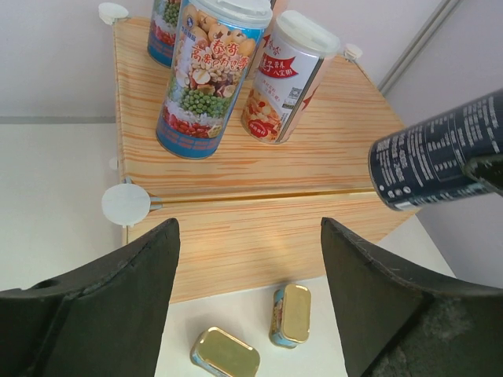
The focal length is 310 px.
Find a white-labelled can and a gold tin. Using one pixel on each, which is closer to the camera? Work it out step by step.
White-labelled can: at (301, 50), depth: about 27.0 cm
Gold tin: at (292, 298), depth: about 52.9 cm
Depths: 27.0 < 52.9
Closer: white-labelled can
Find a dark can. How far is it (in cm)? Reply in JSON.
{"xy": [163, 23], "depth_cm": 33.7}
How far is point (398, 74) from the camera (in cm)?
88.9
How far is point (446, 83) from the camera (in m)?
0.78
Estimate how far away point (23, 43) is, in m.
0.53
